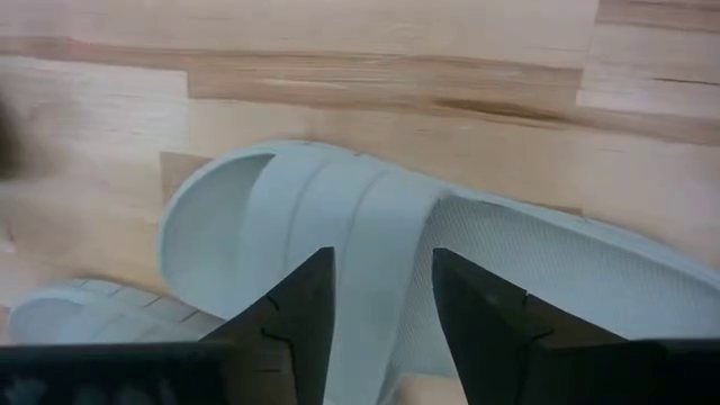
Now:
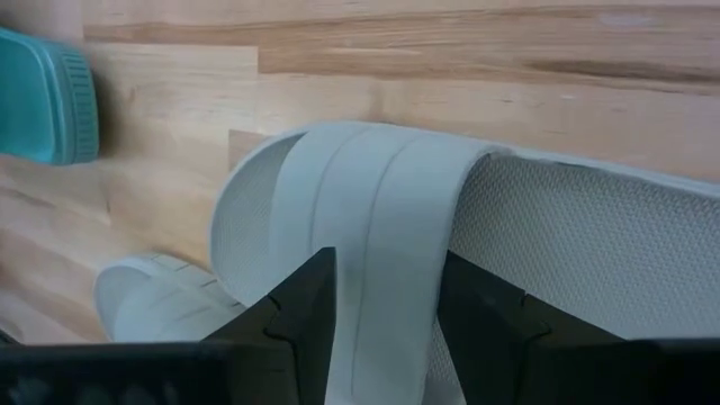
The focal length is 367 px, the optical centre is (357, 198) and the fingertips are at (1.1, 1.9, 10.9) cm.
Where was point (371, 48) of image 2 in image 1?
[304, 81]
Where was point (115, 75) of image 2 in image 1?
[8, 91]
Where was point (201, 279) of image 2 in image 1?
[142, 300]
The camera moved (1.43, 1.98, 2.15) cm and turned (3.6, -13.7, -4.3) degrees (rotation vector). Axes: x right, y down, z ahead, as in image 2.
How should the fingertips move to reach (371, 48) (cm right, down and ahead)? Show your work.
In image 1: (304, 81)
Lens distortion: small
With the camera's turn undone = (304, 81) rotated by (-3.6, 13.7, 4.3) degrees = (400, 106)
Disparity in y = 106 - 48 = 58 px
Pixels from centre = 106 - 198 = -92 px
Depth = (focal length * move down - pixels from centre * move ahead) / disparity = (367 * 1.98 - (-92) * 2.15) / 58 = (726.66 - (-197.8)) / 58 = 924.46 / 58 = 15.9 cm
Right of the camera = (x - centre x) * depth / focal length = (371 - 357) * 15.9 / 367 = 0.6 cm
Down from the camera = (y - centre y) * depth / focal length = (48 - 198) * 15.9 / 367 = -6.5 cm
Offset = (right, down, depth) - fingertips = (0.6, -6.5, 15.9) - (1.1, 1.9, 10.9) = (-0.5, -8.4, 5.0) cm
Is that point where the fingertips would close? no
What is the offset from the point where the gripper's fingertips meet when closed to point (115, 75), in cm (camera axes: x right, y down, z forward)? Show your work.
In image 1: (8, 91)
Lens distortion: small
With the camera's turn undone = (8, 91) rotated by (-3.6, 13.7, 4.3) degrees = (156, 112)
Disparity in x = 156 - 115 = 41 px
Pixels from centre = 156 - 357 = -201 px
Depth = (focal length * move right - pixels from centre * move ahead) / disparity = (367 * 1.43 - (-201) * 2.15) / 41 = (524.81 - (-432.15)) / 41 = 956.96 / 41 = 23.3 cm
Right of the camera ~ -15.6 cm
Down from the camera ~ -7.9 cm
Offset = (right, down, depth) - fingertips = (-15.6, -7.9, 23.3) - (1.1, 1.9, 10.9) = (-16.7, -9.8, 12.4) cm
Is that point where the fingertips would close? no
